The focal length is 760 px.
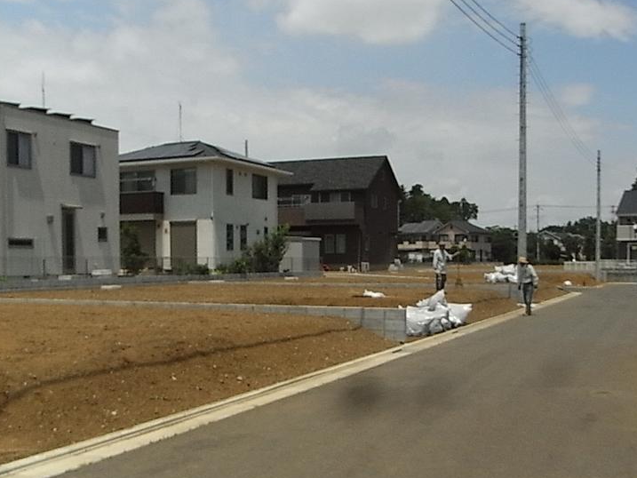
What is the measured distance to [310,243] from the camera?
147 ft

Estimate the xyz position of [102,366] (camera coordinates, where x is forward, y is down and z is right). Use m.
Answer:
(9.22, 1.53, -2.59)

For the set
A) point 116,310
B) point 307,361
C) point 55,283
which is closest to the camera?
point 307,361

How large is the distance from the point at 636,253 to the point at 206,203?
154 feet

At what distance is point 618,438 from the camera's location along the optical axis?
7.17 metres

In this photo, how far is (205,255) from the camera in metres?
39.1

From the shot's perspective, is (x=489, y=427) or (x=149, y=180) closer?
(x=489, y=427)

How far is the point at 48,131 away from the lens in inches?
1187

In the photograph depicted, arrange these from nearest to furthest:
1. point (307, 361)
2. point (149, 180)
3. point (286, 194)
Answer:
point (307, 361) < point (149, 180) < point (286, 194)

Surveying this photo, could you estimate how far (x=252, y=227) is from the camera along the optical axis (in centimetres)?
4272

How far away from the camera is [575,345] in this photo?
47.9ft

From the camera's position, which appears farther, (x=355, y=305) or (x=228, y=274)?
(x=228, y=274)

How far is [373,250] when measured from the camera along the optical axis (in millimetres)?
56176

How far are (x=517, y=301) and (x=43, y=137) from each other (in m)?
18.9

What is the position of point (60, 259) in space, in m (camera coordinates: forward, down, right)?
(30.63, 0.84, -10.15)

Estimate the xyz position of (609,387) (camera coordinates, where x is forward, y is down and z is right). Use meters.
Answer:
(9.94, 2.01, 3.92)

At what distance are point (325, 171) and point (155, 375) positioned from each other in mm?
49286

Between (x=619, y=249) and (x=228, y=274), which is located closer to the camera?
(x=228, y=274)

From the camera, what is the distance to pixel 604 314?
22.4 m

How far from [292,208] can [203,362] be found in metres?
43.9

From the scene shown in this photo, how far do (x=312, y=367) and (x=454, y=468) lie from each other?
5626mm

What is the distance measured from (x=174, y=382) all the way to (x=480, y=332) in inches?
364

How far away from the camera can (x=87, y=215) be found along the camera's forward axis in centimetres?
3205
